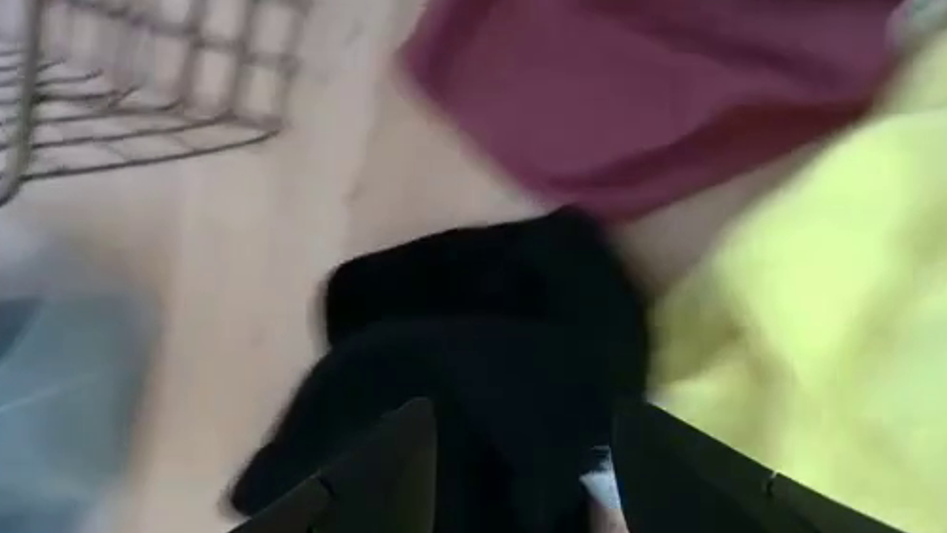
To be horizontally centred in the photo, the yellow cloth @ (864, 323) would need to move left.
With the yellow cloth @ (864, 323) as the reference, the black cloth @ (484, 321) lies to the left in the picture.
